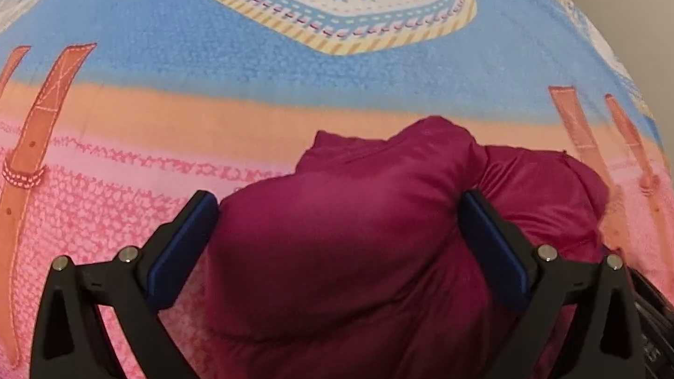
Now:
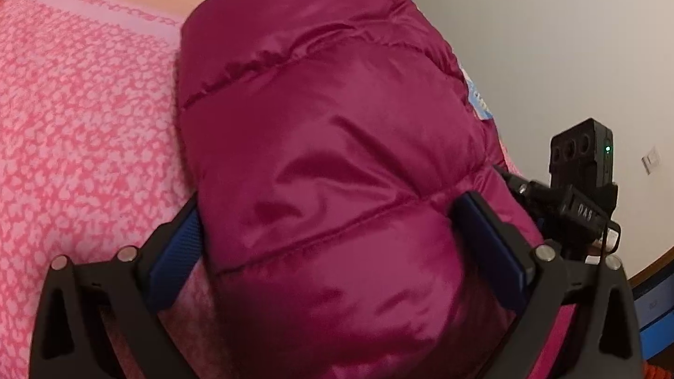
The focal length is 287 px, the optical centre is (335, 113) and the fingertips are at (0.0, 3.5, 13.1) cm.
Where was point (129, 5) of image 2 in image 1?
[162, 155]
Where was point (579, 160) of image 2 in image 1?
out of view
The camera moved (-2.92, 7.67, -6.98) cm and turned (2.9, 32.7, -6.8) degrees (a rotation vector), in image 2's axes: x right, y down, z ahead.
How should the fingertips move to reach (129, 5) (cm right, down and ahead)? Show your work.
Same point in image 1: (162, 155)
Lens distortion: significant, but it mostly cancels in the depth
With the camera's turn undone = (162, 155) rotated by (-2.9, -32.7, 6.8) degrees = (-266, 161)
Disparity in x = -266 - 129 = -395 px
Pixels from centre = -266 - 335 = -601 px
Depth = (focal length * move right - pixels from centre * move ahead) / disparity = (287 * (-2.92) - (-601) * (-6.98)) / (-395) = (-838.04 - 4194.98) / (-395) = -5033.02 / (-395) = 12.7 cm
Right of the camera ~ -12.0 cm
Down from the camera ~ -6.3 cm
From the fingertips = (right, down, depth) - fingertips = (-12.0, -6.3, 12.7) - (0.0, 3.5, 13.1) = (-12.0, -9.8, -0.4) cm
Between the fingers? no
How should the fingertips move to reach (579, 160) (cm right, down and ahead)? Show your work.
Same point in image 1: out of view, so can't triangulate
Depth by eye ~ 17.3 cm
Right of the camera ~ 20.5 cm
Down from the camera ~ 3.9 cm
From the fingertips = (right, down, depth) - fingertips = (20.5, 3.9, 17.3) - (0.0, 3.5, 13.1) = (20.5, 0.4, 4.2) cm
Between the fingers? no
